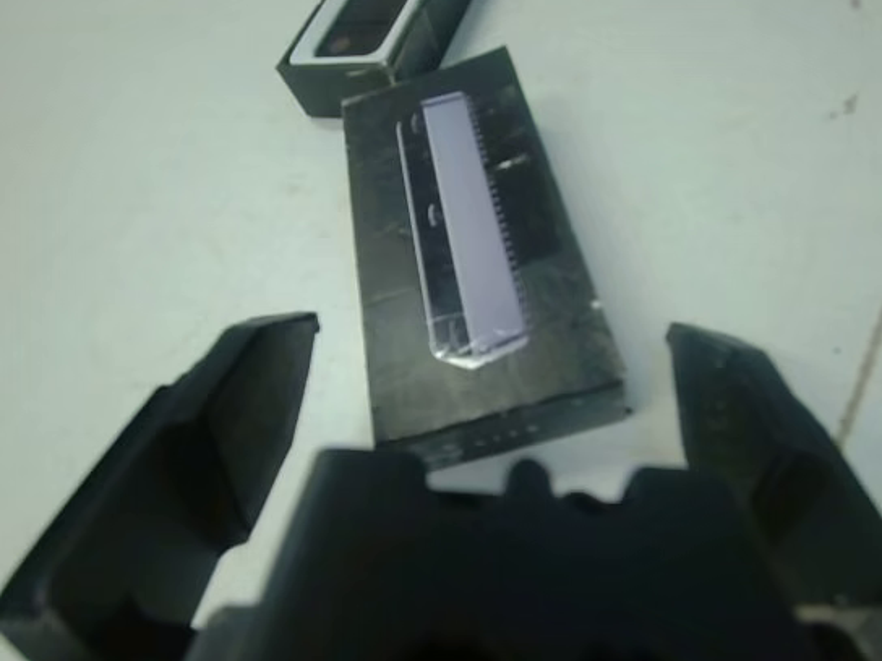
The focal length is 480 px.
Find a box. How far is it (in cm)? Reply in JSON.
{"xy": [488, 339], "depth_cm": 10.2}
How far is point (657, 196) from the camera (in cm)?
13.6
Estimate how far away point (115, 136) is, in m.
0.220
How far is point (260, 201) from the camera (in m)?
0.175
